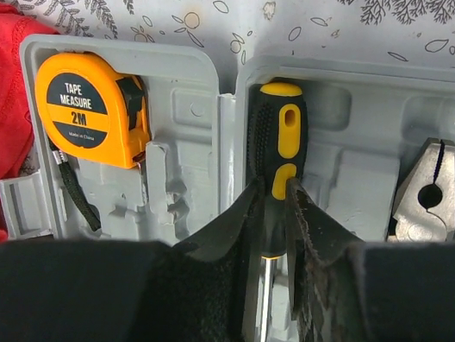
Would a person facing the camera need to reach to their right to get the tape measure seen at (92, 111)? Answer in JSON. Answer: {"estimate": "yes"}
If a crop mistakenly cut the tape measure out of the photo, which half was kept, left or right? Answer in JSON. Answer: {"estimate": "right"}
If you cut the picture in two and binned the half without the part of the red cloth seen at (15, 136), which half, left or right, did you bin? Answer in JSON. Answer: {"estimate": "right"}
